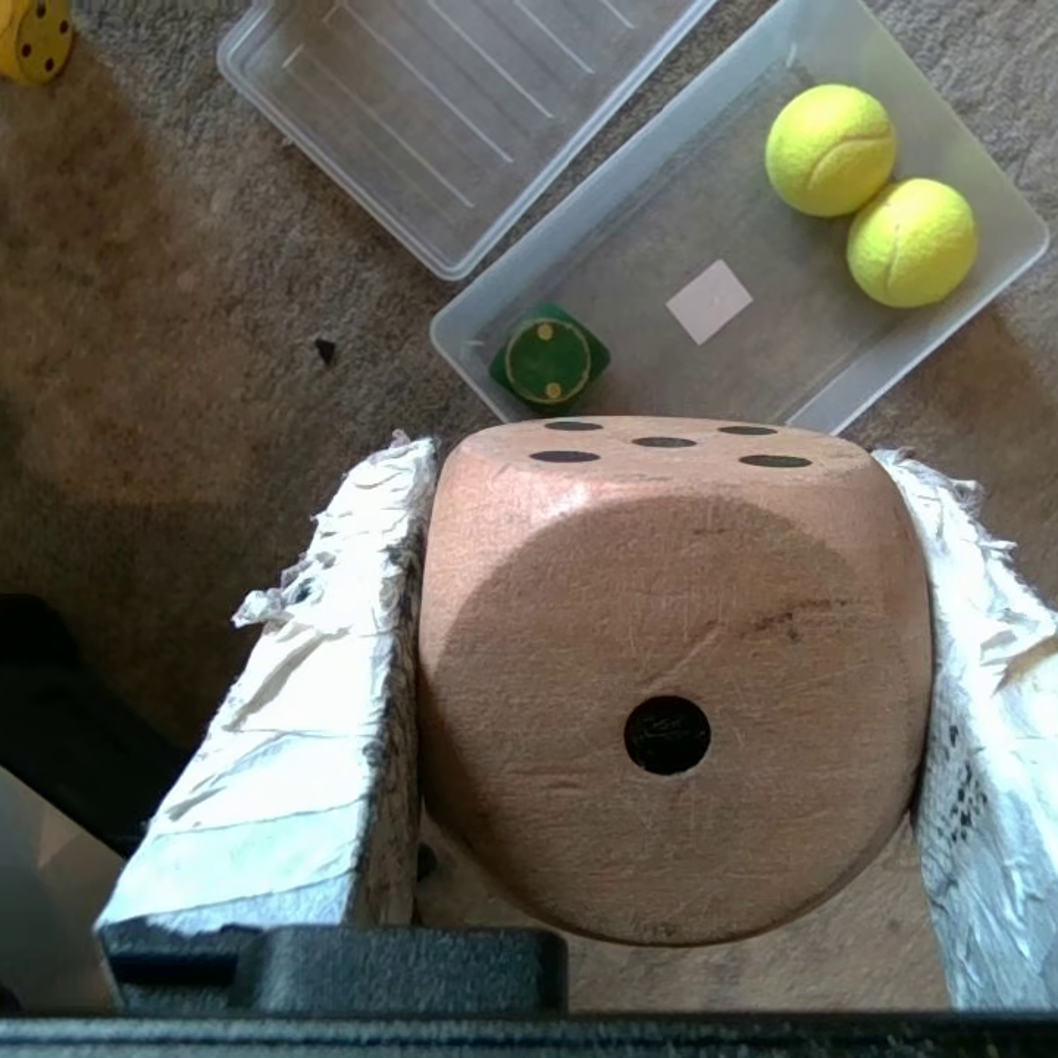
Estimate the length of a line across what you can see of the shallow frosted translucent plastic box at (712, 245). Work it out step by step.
Real span ≈ 20.4 cm
Edges: (623, 146), (862, 411)
Span in the image = √((862 - 623)² + (411 - 146)²) = 357 px
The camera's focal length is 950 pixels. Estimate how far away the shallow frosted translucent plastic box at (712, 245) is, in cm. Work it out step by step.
Depth = focal length × real span / span in the image = 950 × 20.4 / 357 = 54.3 cm
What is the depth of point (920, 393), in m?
0.560
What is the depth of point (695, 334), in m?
0.556
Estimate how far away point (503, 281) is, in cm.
54.2
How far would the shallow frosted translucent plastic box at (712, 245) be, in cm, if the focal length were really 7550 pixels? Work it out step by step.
Depth = focal length × real span / span in the image = 7550 × 20.4 / 357 = 431.4 cm
